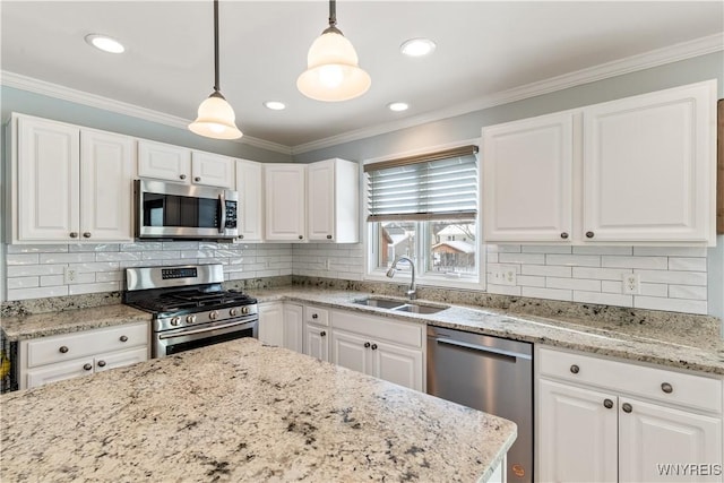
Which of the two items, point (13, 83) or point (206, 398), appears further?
point (13, 83)

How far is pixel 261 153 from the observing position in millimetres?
3859

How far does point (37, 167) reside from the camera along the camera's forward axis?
7.18 feet

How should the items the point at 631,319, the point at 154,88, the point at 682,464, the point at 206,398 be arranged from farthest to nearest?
1. the point at 154,88
2. the point at 631,319
3. the point at 682,464
4. the point at 206,398

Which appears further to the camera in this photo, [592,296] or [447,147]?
[447,147]

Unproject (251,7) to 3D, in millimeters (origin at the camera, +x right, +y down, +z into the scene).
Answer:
(-502, -1066, 1637)

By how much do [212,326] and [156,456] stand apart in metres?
1.94

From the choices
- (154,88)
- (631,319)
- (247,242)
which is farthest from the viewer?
(247,242)

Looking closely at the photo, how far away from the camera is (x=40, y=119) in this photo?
2.18 metres

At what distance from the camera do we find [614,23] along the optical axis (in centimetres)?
175

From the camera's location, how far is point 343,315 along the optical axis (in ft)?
9.09

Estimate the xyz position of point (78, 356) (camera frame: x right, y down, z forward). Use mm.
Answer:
(-1661, 676, 2107)

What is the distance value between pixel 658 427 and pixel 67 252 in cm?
357

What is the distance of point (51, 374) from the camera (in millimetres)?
2025

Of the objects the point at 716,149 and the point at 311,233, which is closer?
the point at 716,149

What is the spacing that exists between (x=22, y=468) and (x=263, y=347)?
35.4 inches

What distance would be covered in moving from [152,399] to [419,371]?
1.64 metres

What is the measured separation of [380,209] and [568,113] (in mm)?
1726

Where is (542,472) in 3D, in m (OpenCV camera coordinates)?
(0.93, 1.19, 1.86)

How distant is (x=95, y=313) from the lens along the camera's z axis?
2393 mm

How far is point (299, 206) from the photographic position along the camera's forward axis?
348 cm

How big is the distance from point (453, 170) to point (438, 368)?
1.53m

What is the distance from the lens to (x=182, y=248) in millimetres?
3156
